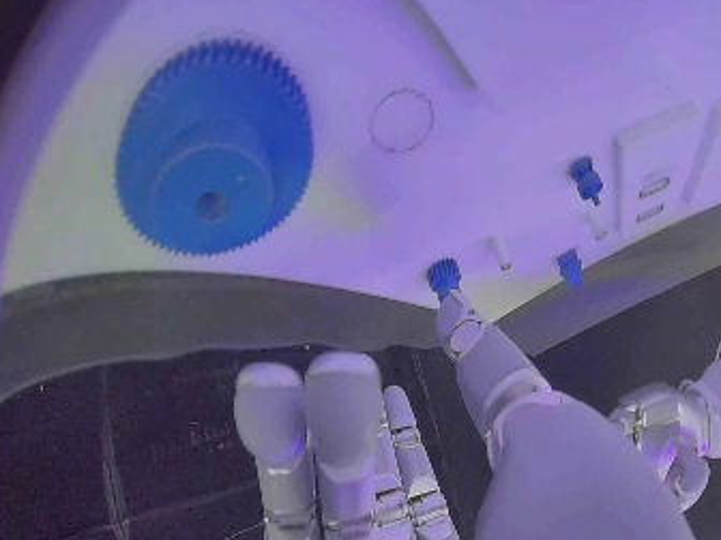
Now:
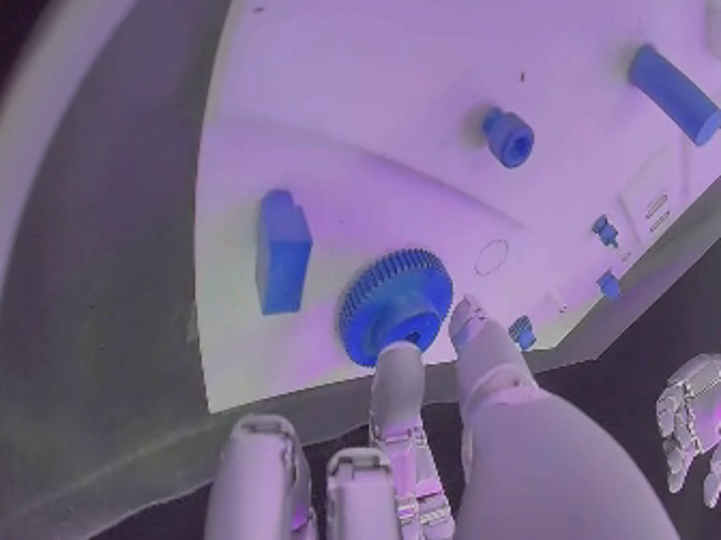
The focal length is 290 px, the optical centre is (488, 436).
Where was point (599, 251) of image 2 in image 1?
[572, 208]
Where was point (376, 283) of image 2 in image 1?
[172, 84]
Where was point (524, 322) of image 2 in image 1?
[450, 268]
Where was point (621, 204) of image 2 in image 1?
[615, 154]
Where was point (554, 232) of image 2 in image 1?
[516, 137]
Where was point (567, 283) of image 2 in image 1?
[519, 237]
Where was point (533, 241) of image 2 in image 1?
[480, 132]
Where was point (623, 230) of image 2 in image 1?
[607, 195]
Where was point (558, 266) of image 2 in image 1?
[512, 202]
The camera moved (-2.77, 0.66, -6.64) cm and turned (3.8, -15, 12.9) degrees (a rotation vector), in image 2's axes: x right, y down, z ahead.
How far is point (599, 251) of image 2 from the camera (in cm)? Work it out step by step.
In image 1: (572, 208)
Lens distortion: too large to triangulate
Depth by eye ≈ 23.0 cm
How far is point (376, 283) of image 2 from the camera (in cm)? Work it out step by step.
In image 1: (172, 84)
Lens distortion: too large to triangulate
Depth by eye ≈ 10.9 cm
